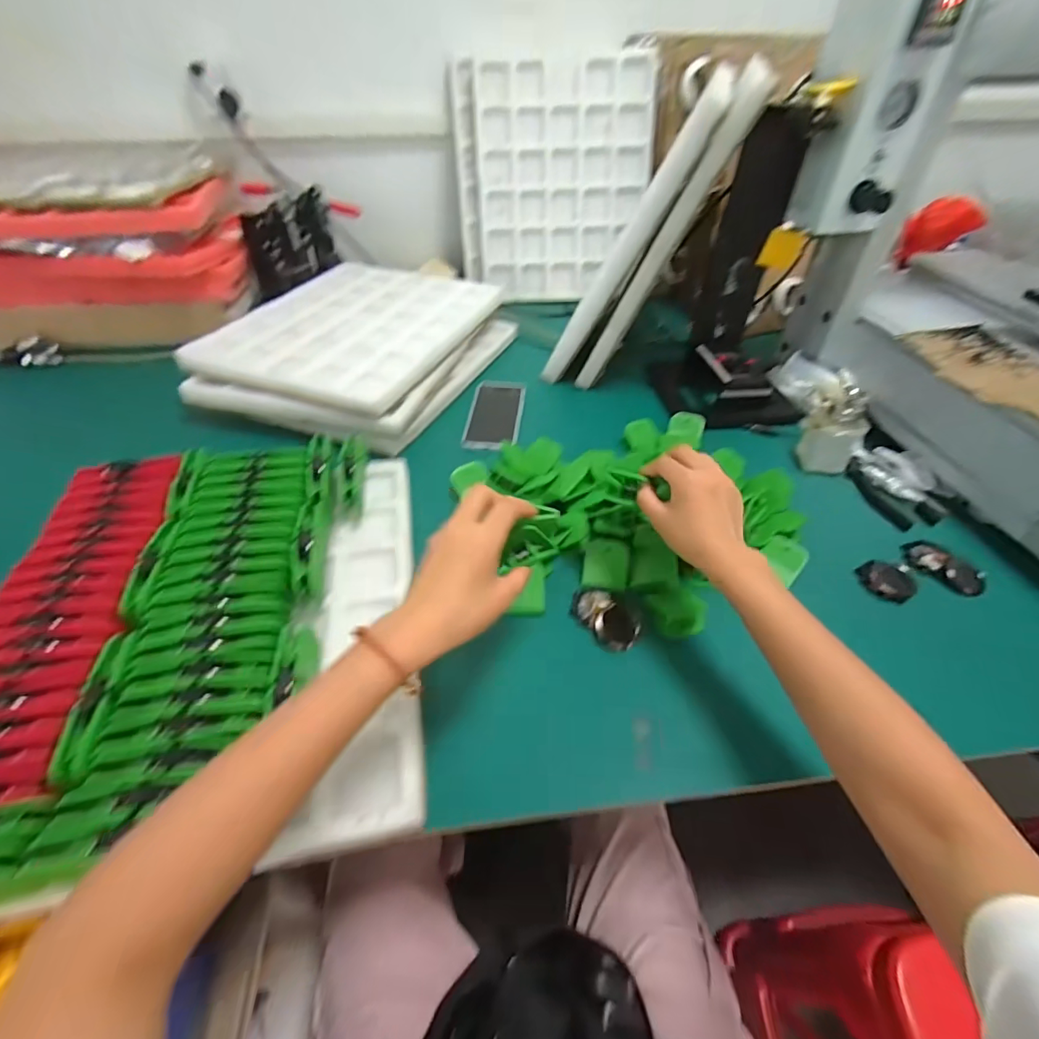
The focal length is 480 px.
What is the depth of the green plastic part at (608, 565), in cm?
54.3
